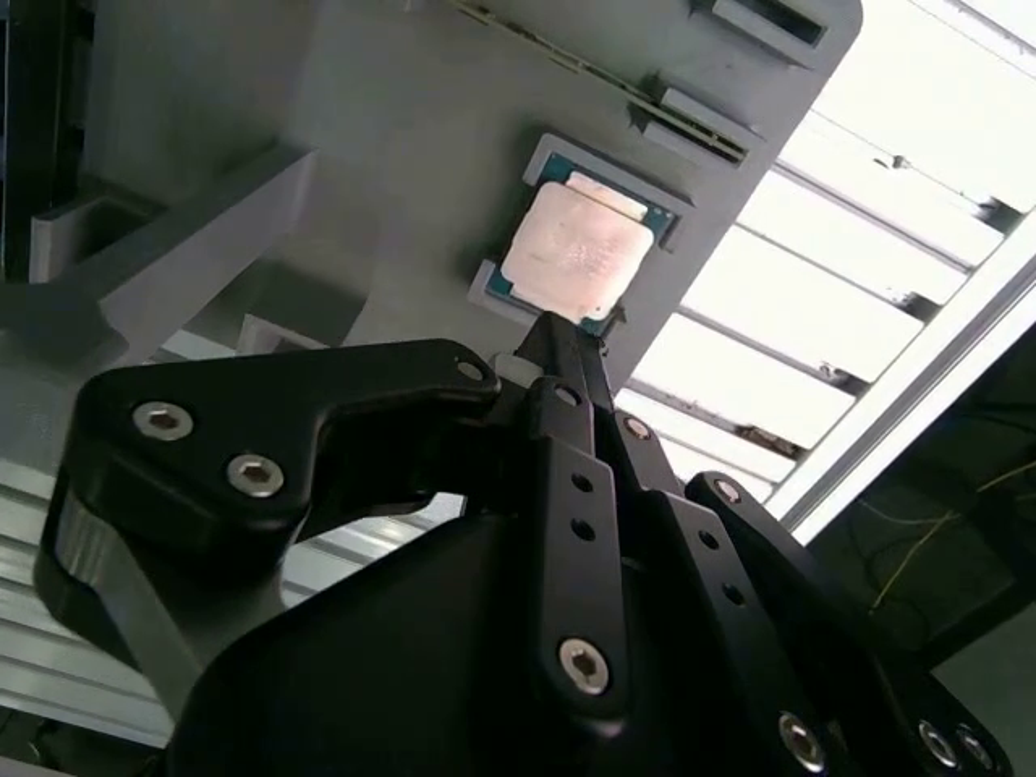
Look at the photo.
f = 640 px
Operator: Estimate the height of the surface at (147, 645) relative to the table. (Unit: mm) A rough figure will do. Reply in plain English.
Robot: Its height is 187 mm.
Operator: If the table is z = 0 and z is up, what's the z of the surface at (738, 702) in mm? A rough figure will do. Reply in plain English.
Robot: Its height is 190 mm.
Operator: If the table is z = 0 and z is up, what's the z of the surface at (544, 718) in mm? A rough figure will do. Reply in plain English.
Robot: Its height is 196 mm.
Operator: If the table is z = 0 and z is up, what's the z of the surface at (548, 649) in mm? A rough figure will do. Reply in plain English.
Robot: It's 190 mm up.
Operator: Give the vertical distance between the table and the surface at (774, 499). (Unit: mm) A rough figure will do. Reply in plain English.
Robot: It's 0 mm up.
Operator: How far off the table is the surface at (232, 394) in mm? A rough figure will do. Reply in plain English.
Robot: It's 161 mm up.
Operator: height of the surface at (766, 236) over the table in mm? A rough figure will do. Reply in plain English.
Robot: Its height is 0 mm.
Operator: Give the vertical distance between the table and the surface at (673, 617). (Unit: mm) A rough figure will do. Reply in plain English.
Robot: It's 174 mm up.
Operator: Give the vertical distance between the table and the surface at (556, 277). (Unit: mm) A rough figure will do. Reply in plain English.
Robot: Its height is 17 mm.
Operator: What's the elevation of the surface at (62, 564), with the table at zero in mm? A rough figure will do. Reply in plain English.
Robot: Its height is 176 mm.
